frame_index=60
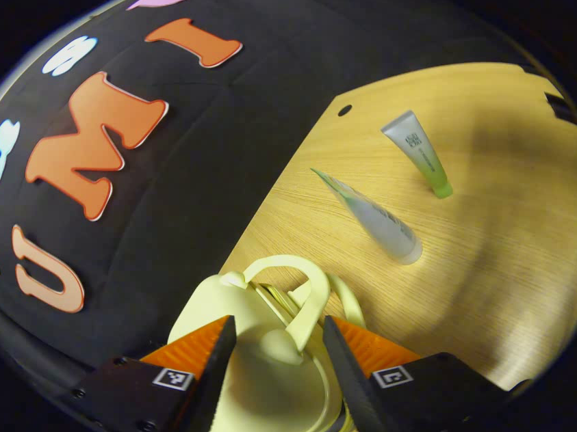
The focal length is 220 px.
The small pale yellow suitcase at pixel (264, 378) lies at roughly 95 mm from the camera.
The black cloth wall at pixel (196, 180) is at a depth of 523 mm.
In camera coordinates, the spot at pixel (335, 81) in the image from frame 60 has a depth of 604 mm.
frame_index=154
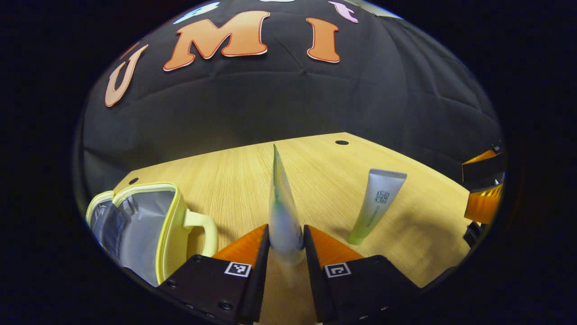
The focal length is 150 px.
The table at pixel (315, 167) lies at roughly 351 mm from the camera.
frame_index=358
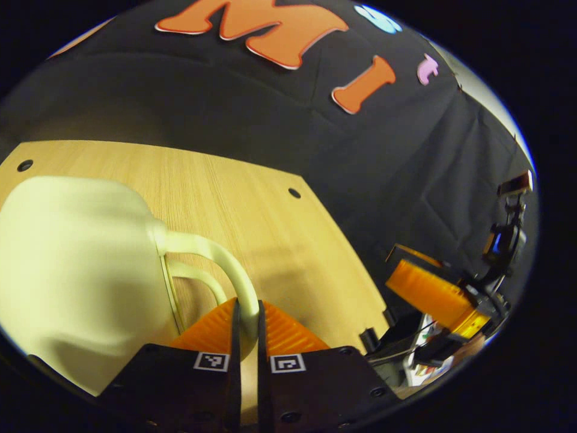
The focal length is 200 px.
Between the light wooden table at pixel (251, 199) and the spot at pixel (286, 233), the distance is 161 mm.
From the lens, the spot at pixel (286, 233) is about 556 mm away.
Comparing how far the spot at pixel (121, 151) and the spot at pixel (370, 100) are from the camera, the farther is the spot at pixel (370, 100).
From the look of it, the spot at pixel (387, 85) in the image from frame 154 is 544 mm from the camera.
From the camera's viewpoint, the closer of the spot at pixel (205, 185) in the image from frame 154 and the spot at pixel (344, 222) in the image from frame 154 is the spot at pixel (344, 222) in the image from frame 154.
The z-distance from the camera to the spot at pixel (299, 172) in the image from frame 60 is 585 mm.
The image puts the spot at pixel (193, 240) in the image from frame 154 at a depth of 158 mm.
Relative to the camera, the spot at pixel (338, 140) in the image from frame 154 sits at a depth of 545 mm.
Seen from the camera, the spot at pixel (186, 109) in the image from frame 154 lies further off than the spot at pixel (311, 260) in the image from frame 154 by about 291 mm.
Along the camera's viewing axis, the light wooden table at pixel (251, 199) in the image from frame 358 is 572 mm out.
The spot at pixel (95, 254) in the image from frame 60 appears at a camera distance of 406 mm.
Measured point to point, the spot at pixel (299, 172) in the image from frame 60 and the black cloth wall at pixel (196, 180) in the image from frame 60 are 279 mm apart.
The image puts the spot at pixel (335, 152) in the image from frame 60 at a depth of 503 mm.
